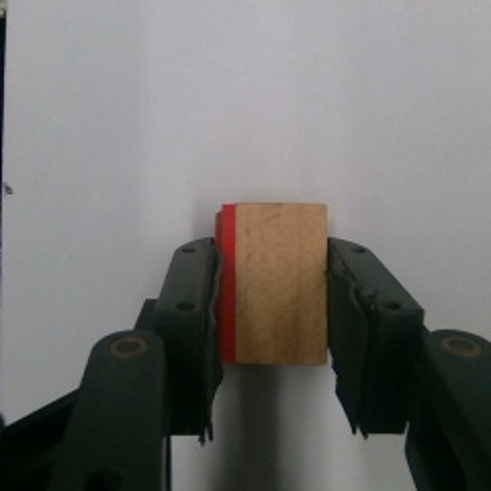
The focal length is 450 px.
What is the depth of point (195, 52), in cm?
11.6
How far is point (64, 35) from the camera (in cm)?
11.8
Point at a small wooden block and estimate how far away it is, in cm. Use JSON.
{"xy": [275, 283], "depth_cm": 8.2}
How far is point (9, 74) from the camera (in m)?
0.118
